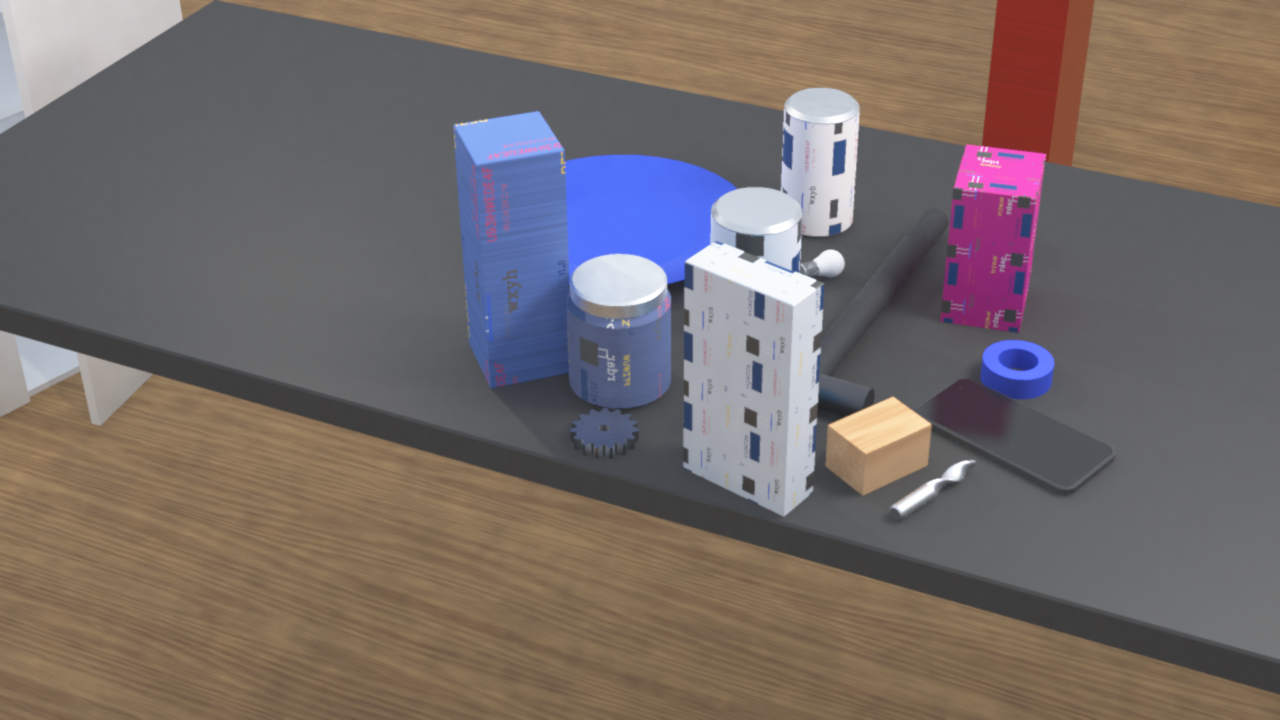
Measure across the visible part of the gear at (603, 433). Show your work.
Actual size ≈ 5.1 cm
Endpoints: (571, 433), (638, 433)
Apparent size = 638 − 571 = 67 px
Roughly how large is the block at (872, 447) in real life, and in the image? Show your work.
Actual size ≈ 8.2 cm
Endpoints: (828, 467), (928, 423)
Apparent size = √((928 − 828)² + (467 − 423)²) = 109 px
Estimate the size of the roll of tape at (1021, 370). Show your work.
Actual size ≈ 5.4 cm
Endpoints: (982, 365), (1052, 374)
Apparent size = √((1052 − 982)² + (374 − 365)²) = 71 px
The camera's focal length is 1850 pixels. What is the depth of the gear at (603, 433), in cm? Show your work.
Depth = focal length × actual size ÷ apparent size = 1850 × 5.1 ÷ 67 = 140.8 cm
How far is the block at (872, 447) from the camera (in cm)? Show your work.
Depth = focal length × actual size ÷ apparent size = 1850 × 8.2 ÷ 109 = 139.2 cm
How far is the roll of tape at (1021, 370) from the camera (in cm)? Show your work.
Depth = focal length × actual size ÷ apparent size = 1850 × 5.4 ÷ 71 = 140.7 cm
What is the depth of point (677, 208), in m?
1.717
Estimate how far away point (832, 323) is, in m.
1.561
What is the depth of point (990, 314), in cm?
154.3
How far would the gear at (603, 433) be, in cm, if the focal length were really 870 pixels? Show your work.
Depth = focal length × actual size ÷ apparent size = 870 × 5.1 ÷ 67 = 66.2 cm
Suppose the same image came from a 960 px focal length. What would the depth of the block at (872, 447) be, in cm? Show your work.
Depth = focal length × actual size ÷ apparent size = 960 × 8.2 ÷ 109 = 72.2 cm
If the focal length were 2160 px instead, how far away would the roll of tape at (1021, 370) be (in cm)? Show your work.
Depth = focal length × actual size ÷ apparent size = 2160 × 5.4 ÷ 71 = 164.3 cm
